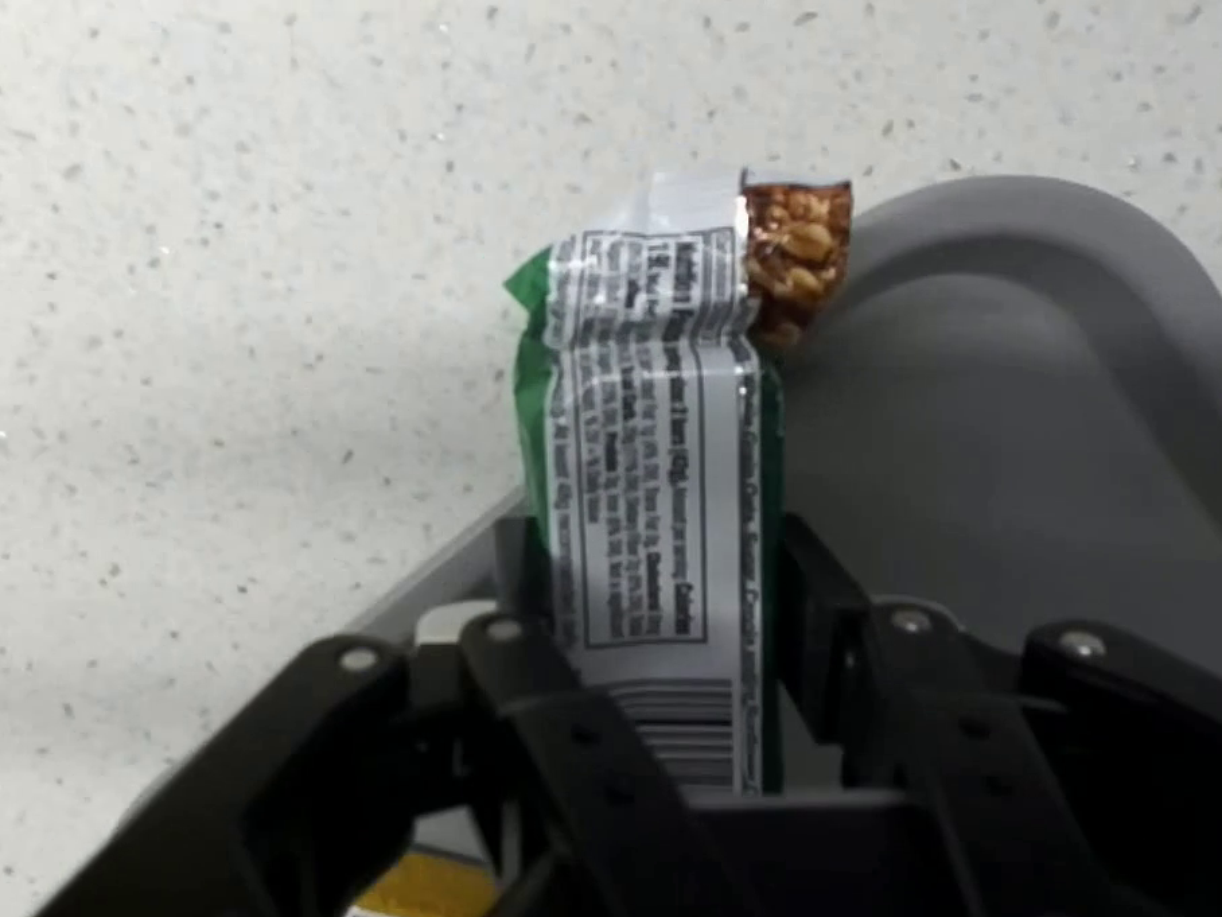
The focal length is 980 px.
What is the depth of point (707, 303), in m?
0.148
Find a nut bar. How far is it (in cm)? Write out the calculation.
Pixel: (801, 213)
Edges: (744, 270), (845, 268)
Apparent span = √((845 − 744)² + (270 − 268)²) = 101 px
Real span ≈ 1.6 cm
Distance = focal length × real span ÷ apparent span = 980 × 1.6 ÷ 101 = 15.5 cm
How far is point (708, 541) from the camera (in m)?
0.150
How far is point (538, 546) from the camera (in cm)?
15.8
